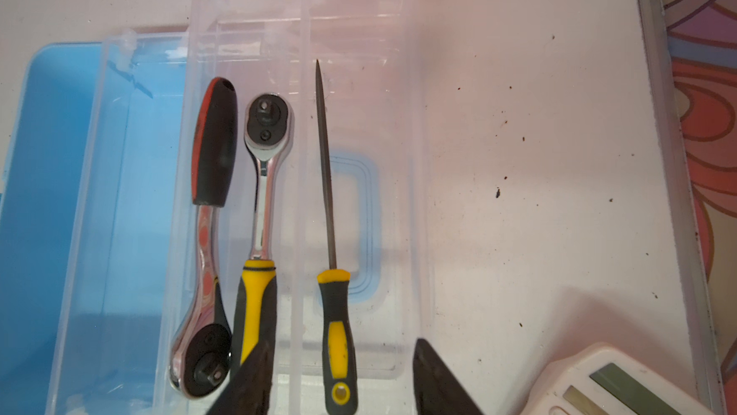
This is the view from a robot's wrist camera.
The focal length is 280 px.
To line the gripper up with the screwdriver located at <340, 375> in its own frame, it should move 0.003 metres to the right and 0.035 metres down.
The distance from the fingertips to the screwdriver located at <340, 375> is 0.038 metres.
